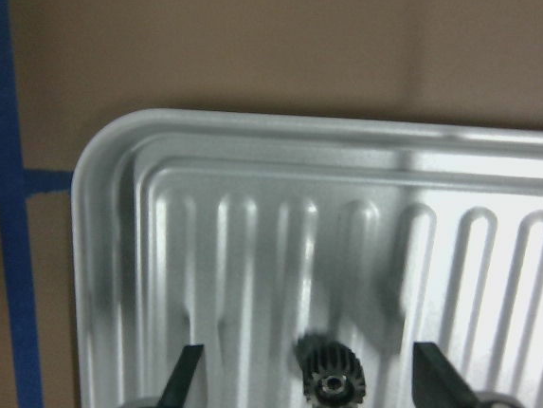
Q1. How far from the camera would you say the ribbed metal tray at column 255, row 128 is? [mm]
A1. About 140 millimeters from the camera.

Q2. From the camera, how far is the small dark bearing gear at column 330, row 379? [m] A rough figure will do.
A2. 0.15 meters.

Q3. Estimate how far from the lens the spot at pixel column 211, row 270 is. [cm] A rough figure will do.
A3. I'd estimate 15 centimeters.

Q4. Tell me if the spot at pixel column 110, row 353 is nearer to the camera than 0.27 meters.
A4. Yes.

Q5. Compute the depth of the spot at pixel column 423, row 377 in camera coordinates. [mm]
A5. The spot at pixel column 423, row 377 sits about 138 millimeters away.

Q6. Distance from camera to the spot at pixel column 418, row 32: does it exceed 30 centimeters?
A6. No.

